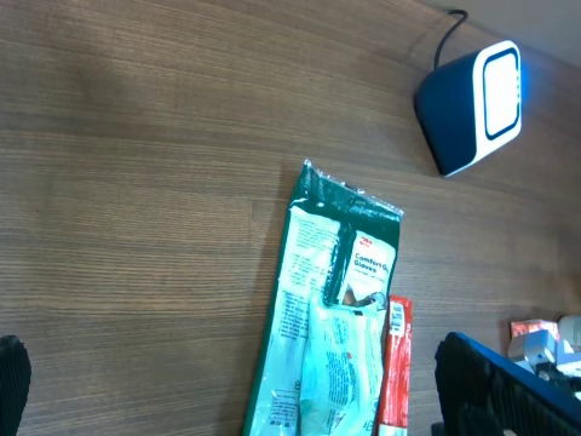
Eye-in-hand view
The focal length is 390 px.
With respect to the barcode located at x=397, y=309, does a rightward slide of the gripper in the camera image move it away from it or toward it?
toward it
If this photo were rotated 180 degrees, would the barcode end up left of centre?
yes
